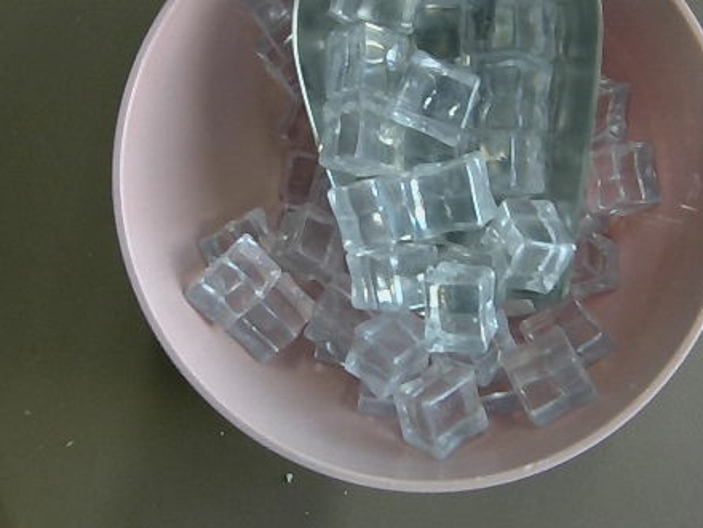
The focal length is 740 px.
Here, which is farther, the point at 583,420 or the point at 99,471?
the point at 99,471

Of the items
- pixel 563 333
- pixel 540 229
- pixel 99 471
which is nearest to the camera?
pixel 540 229

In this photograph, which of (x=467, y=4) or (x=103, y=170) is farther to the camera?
(x=103, y=170)

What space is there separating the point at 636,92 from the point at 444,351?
0.12m

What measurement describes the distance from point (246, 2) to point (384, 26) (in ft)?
0.18

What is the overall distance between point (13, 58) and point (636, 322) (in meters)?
0.29

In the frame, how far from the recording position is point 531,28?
0.24m

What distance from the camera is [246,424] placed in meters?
0.24

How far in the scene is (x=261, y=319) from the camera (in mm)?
272

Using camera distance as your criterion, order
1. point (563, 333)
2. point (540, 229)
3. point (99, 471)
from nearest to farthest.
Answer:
point (540, 229), point (563, 333), point (99, 471)

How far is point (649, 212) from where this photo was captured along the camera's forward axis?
10.77 inches

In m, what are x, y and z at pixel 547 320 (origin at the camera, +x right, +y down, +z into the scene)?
(0.070, 0.020, 0.264)

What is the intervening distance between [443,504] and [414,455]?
85mm

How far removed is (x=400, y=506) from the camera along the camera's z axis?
32.8 cm

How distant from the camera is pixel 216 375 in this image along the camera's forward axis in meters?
0.25

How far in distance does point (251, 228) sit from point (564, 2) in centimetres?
14.0

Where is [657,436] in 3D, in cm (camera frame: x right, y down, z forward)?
(13.2, 7.4, 32.0)

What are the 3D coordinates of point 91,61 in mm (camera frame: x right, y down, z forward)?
(-120, -94, 342)

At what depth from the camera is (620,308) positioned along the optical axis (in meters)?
0.27

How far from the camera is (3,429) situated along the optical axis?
342 millimetres

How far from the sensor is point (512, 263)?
240 millimetres

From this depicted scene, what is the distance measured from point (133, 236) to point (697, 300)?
181 mm
